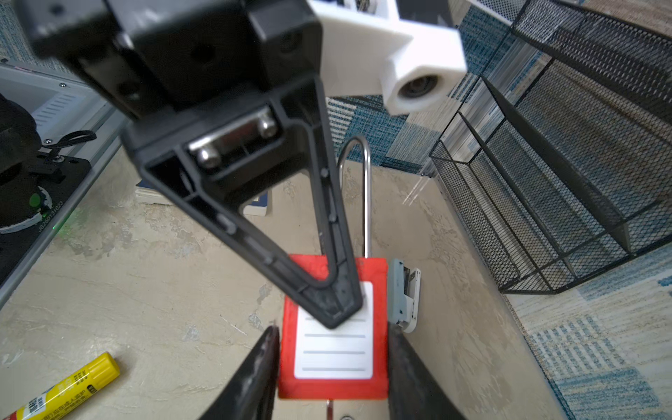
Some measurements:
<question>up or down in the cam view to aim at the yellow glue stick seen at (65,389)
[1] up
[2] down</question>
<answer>2</answer>
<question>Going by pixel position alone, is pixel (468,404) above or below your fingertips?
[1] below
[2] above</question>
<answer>1</answer>
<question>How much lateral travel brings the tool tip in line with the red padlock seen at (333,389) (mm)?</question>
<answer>right 1 millimetre</answer>
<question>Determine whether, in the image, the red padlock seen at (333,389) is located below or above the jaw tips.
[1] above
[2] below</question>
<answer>2</answer>
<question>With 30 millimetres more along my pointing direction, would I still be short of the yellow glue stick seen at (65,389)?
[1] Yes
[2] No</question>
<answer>1</answer>
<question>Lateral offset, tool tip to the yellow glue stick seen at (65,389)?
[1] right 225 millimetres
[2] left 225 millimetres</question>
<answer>2</answer>
